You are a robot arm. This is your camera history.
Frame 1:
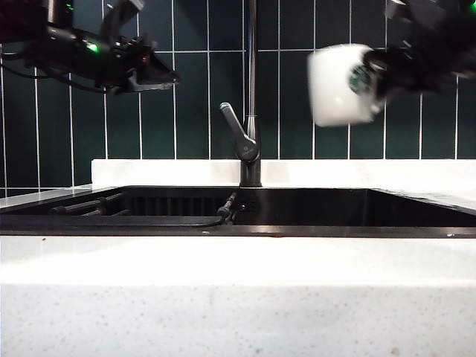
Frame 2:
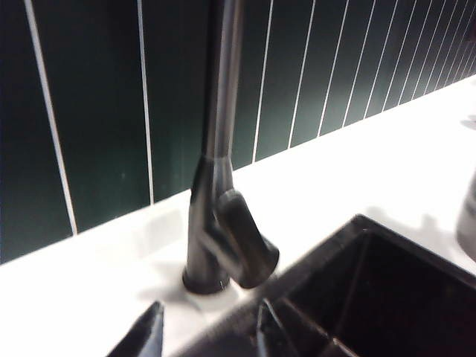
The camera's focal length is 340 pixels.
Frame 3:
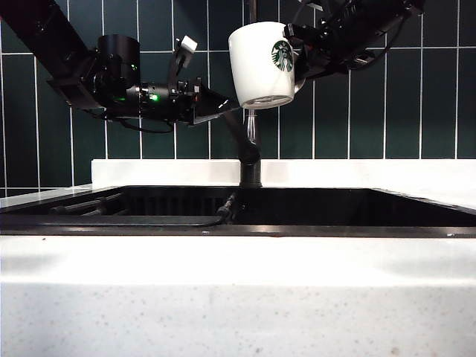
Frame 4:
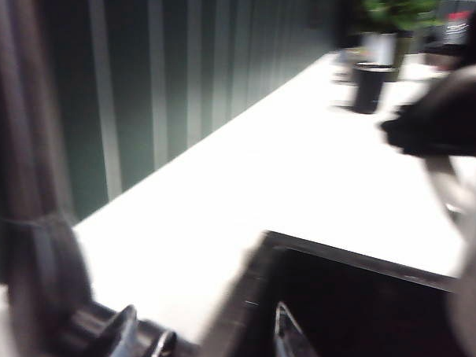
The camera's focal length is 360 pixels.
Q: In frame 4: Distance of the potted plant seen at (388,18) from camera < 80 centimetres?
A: No.
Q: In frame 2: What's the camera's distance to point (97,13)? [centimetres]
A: 23.9 centimetres.
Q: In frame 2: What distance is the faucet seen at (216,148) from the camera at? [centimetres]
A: 26.2 centimetres.
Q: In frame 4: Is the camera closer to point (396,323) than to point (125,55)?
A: No.
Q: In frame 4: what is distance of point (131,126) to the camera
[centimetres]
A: 33.5 centimetres.
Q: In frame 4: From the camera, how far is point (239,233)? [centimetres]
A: 40.1 centimetres.
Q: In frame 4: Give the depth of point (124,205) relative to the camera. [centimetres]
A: 34.3 centimetres.
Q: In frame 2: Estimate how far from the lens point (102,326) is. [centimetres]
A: 29.1 centimetres.
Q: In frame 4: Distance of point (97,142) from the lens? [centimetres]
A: 29.7 centimetres.
